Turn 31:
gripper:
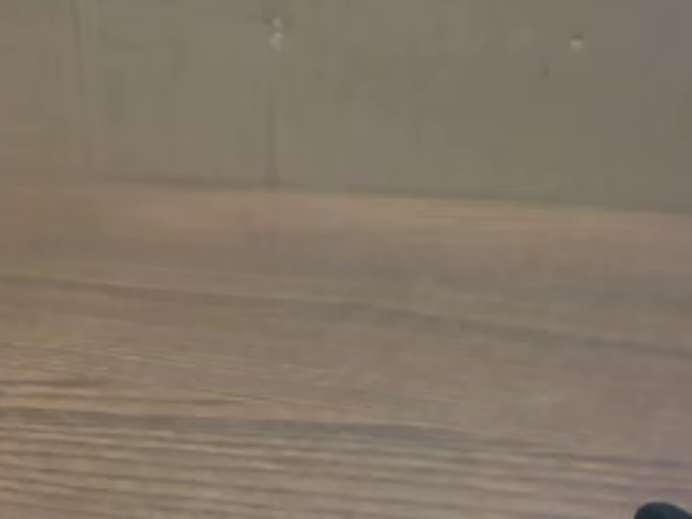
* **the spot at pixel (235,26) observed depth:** 62 centimeters
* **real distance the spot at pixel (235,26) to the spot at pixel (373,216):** 16 centimeters
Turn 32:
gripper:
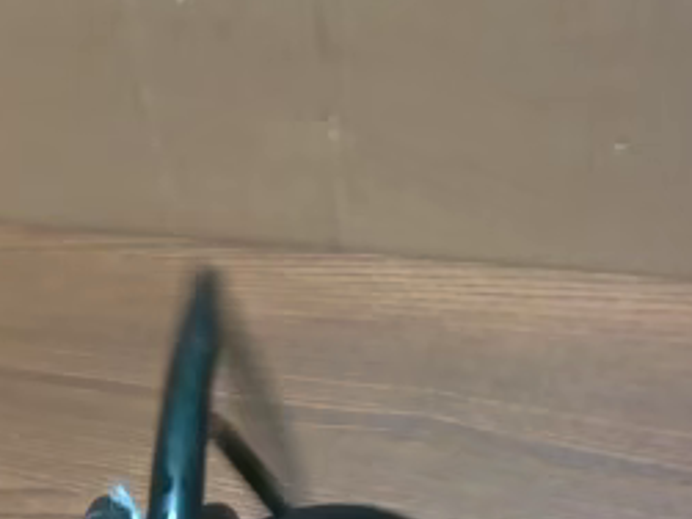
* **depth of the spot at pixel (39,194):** 77 centimeters
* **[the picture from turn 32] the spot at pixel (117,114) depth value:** 70 centimeters
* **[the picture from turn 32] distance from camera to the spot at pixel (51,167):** 75 centimeters
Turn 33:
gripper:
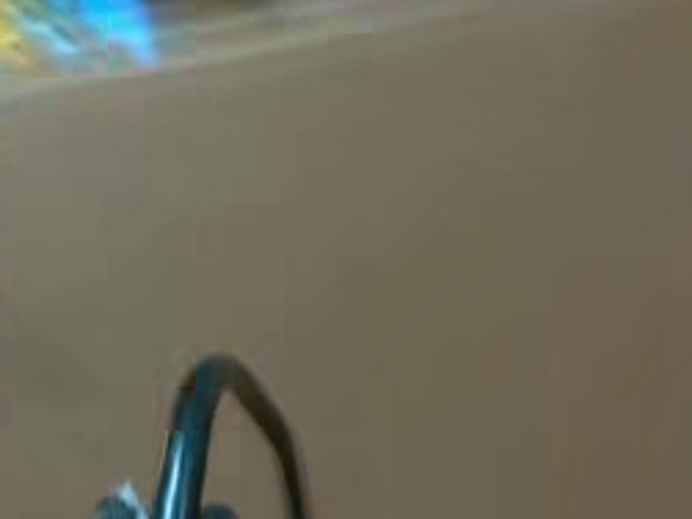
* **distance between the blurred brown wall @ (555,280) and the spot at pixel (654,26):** 13 centimeters
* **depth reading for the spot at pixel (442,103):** 43 centimeters
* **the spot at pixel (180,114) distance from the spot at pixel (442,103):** 13 centimeters
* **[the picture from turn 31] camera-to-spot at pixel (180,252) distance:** 57 centimeters
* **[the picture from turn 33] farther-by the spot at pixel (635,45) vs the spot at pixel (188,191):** 6 centimeters
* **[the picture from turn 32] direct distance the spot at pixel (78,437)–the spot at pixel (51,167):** 26 centimeters
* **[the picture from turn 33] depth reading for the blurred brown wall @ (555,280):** 47 centimeters
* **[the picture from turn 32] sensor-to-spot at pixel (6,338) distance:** 69 centimeters
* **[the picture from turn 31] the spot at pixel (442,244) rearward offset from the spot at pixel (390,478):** 19 centimeters
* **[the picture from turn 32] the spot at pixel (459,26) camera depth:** 60 centimeters
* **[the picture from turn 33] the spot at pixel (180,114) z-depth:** 39 centimeters
